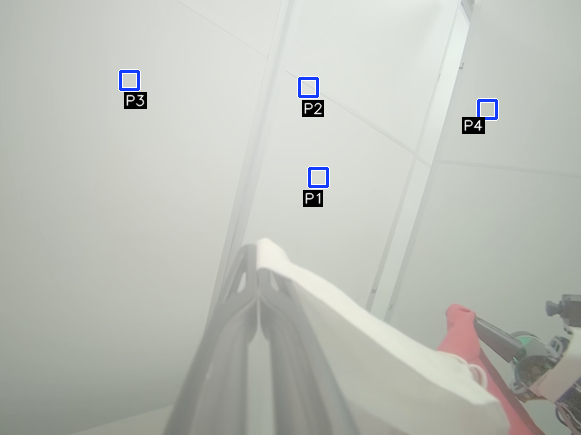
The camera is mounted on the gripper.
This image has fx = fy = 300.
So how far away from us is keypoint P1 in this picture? ~79.9 cm
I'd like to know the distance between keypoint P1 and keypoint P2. ~21.9 cm
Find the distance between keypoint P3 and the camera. ~46.4 cm
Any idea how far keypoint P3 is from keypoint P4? ~96.4 cm
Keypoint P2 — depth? ~71.6 cm
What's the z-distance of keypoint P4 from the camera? ~93.0 cm
